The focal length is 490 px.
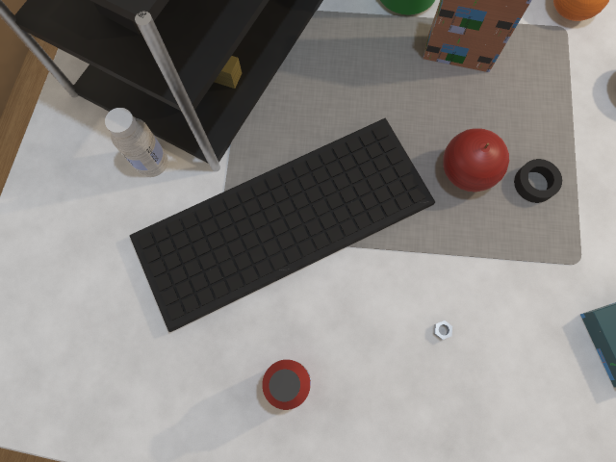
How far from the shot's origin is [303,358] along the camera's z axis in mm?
580

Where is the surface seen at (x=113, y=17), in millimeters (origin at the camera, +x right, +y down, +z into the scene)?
(-207, -226, 524)

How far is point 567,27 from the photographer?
697 mm

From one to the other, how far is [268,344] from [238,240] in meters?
0.129

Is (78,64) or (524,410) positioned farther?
(78,64)

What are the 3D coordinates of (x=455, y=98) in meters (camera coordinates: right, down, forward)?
(0.199, -0.178, 0.667)

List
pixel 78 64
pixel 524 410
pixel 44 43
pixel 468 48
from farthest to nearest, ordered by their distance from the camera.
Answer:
1. pixel 44 43
2. pixel 78 64
3. pixel 468 48
4. pixel 524 410

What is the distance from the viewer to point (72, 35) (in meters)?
0.528

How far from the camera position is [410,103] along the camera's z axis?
2.183 feet

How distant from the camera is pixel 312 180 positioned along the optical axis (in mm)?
619

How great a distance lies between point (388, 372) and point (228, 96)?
0.406 meters

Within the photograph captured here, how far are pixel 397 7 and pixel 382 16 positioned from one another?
0.026m

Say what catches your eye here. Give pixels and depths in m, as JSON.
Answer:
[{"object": "bottle", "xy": [136, 142], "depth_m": 0.561}, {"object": "keyboard", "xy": [278, 223], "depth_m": 0.605}]

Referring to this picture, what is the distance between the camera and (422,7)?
686 millimetres

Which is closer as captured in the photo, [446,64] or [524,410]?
[524,410]

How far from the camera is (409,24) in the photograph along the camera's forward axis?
699 millimetres

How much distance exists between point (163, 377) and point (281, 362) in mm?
161

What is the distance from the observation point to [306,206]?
0.614 metres
